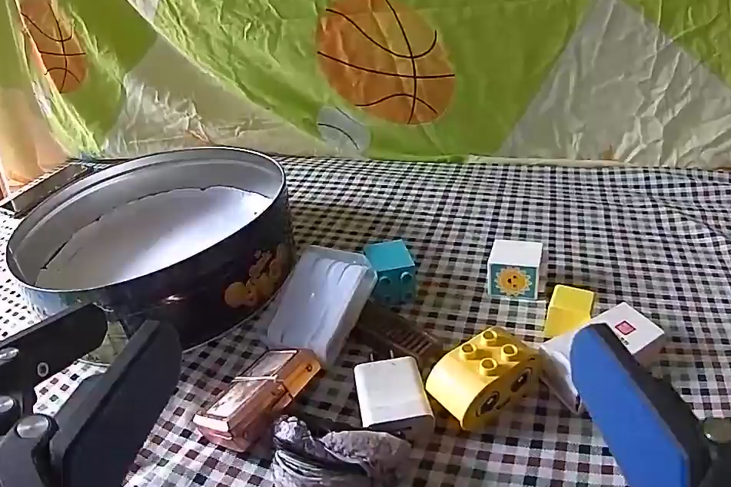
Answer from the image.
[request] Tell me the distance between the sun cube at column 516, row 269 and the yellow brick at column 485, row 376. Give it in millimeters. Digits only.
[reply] 117
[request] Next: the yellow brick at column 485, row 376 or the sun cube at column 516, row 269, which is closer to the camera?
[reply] yellow brick
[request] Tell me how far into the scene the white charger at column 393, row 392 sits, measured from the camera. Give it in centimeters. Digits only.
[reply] 24.1
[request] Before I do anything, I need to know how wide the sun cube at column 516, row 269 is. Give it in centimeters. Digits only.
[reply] 3.8
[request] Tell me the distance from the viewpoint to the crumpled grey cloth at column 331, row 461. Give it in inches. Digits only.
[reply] 7.6
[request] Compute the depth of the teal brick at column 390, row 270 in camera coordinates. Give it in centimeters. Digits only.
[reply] 33.2
